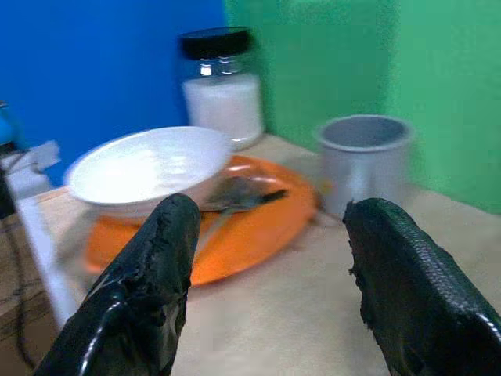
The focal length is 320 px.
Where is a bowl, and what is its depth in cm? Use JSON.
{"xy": [124, 176], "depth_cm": 36.0}
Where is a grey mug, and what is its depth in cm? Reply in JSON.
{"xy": [378, 170], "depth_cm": 26.3}
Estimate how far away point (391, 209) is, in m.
0.083
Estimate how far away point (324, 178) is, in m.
0.294
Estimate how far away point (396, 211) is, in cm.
8.2
